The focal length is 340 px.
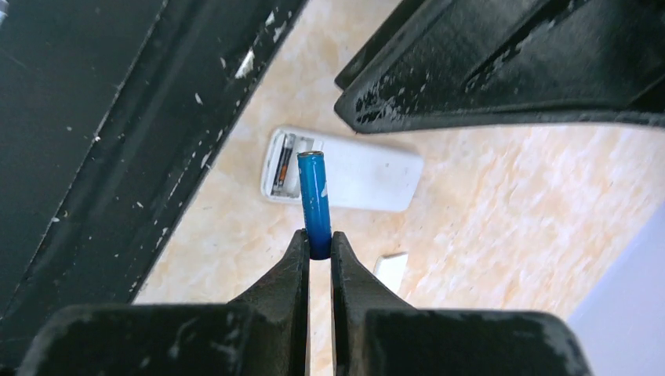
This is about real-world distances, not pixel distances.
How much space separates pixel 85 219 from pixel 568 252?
60.2 centimetres

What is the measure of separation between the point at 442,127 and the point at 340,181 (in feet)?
0.521

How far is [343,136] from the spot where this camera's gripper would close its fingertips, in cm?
12.4

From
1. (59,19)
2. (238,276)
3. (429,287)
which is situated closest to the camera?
(59,19)

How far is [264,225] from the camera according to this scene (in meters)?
0.264

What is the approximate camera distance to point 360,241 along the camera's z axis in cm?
31.5

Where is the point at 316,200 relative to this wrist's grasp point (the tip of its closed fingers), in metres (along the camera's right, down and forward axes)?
(-0.002, -0.017, -0.022)

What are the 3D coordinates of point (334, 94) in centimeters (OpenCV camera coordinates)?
(0.1, -6.9, 24.5)

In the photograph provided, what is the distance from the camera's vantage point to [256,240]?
266mm

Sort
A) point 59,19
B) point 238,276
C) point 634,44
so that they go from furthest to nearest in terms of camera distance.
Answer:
point 238,276 → point 59,19 → point 634,44

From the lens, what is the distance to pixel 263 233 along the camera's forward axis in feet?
0.875

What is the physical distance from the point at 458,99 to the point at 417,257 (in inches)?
11.35

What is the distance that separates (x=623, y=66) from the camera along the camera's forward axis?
86 mm

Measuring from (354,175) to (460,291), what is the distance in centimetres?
25.9

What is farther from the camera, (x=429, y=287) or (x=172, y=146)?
(x=429, y=287)

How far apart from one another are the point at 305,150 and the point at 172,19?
11.1 centimetres

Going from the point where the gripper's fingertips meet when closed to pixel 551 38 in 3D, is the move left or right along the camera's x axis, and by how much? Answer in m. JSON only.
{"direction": "right", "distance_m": 0.060}

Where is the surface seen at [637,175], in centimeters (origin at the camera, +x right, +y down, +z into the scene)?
(45.9, -2.2, 50.6)

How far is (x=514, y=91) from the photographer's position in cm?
9.2

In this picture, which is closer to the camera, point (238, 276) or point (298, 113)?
point (298, 113)

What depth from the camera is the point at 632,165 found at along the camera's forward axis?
0.487 m

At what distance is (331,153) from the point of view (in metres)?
0.244

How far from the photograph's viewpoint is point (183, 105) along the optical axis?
203mm

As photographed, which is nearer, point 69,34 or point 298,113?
point 69,34

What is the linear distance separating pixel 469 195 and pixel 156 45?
30.7 cm

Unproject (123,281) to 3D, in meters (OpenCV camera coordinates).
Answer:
(-0.145, 0.063, 0.232)

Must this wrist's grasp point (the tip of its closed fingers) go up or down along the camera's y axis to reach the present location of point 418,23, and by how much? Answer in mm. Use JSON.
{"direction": "up", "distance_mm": 64}
